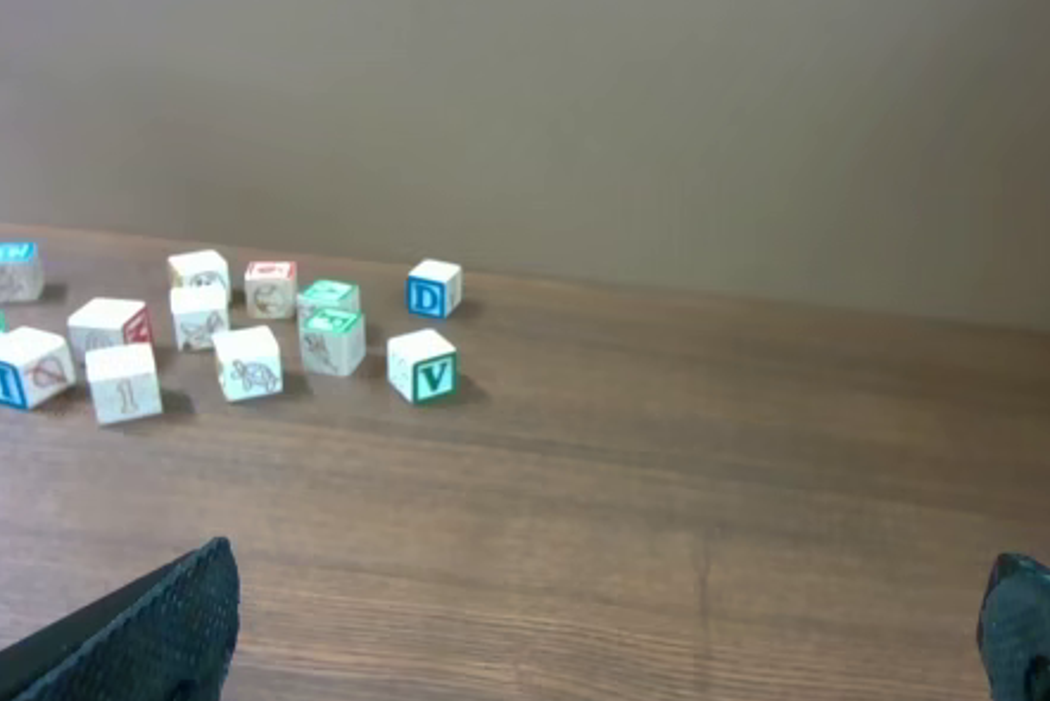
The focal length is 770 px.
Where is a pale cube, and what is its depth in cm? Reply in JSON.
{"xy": [119, 367], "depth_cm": 39.7}
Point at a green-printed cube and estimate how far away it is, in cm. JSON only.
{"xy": [329, 329], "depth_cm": 45.1}
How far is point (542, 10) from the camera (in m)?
0.544
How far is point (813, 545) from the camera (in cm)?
37.8
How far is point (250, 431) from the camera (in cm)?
40.7
